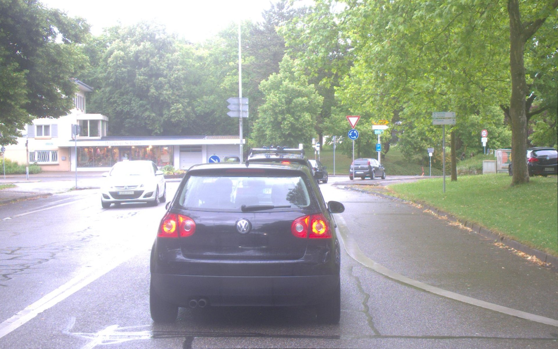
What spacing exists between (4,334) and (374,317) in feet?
11.4

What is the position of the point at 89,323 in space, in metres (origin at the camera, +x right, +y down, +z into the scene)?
(-1.73, 1.40, 9.17)

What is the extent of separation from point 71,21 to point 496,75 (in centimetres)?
1815

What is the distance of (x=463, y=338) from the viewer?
869 cm

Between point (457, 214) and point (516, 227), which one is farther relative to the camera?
point (457, 214)

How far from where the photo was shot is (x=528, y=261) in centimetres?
1567

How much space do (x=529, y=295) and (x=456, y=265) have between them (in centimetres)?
322

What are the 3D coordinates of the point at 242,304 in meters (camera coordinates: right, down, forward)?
(-0.29, 1.11, 8.34)

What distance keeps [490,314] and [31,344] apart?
15.1 ft

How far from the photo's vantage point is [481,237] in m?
20.5

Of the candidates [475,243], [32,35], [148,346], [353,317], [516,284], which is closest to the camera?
[148,346]

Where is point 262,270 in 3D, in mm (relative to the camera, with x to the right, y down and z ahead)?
(-123, 826, 8345)

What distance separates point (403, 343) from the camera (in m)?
8.38

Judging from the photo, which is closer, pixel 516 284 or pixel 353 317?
pixel 353 317

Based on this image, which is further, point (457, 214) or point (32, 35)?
point (32, 35)

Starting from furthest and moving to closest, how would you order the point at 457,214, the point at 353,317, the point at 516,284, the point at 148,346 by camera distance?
the point at 457,214 → the point at 516,284 → the point at 353,317 → the point at 148,346

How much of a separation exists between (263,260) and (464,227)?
1550 cm

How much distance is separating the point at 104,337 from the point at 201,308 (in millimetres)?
868

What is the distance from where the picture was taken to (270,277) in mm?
8367

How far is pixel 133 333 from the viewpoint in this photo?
8665mm

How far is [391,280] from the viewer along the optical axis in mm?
12605

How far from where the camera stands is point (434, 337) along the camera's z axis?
871 centimetres

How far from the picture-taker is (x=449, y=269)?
46.7ft
